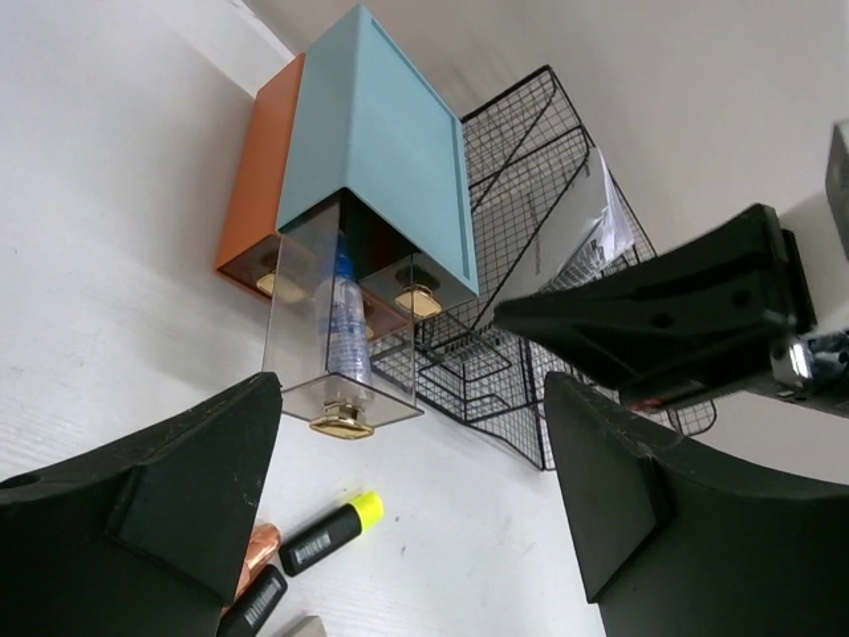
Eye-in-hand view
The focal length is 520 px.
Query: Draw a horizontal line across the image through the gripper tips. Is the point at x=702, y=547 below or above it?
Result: Below.
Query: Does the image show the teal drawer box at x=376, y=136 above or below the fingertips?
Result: Above.
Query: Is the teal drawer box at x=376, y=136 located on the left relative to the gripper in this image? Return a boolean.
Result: True
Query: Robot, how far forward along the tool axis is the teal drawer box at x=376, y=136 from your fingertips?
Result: Approx. 27.7 centimeters.
